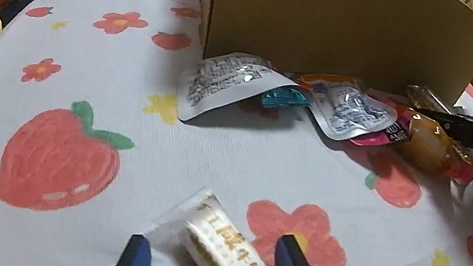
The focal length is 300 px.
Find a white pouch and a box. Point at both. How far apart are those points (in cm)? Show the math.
White pouch: pixel (221, 83), depth ≈ 18.3 cm
Box: pixel (339, 5), depth ≈ 18.5 cm
Offset across the image ≈ 11.1 cm
Depth offset = 18.5 - 18.3 = 0.2 cm
Distance = sqrt(offset across the image^2 + depth offset^2) = sqrt(11.1^2 + 0.2^2) = 11.1 cm
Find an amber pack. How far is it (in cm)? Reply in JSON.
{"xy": [429, 146], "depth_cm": 16.6}
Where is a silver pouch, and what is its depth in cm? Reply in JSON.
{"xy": [354, 109], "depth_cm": 19.5}
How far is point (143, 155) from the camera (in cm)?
16.0
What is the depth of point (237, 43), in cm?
21.5
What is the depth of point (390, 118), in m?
0.186
